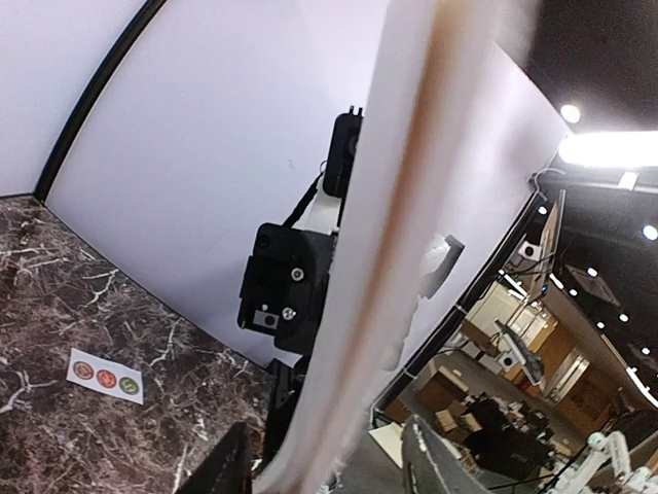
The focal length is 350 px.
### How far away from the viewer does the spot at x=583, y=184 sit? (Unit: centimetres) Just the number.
56

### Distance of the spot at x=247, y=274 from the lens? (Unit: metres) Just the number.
0.21

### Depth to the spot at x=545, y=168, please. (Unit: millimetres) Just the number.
744

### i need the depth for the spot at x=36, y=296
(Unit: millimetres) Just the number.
426

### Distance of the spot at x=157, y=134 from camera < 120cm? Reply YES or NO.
YES

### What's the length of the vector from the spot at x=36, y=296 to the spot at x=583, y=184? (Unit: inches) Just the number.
39

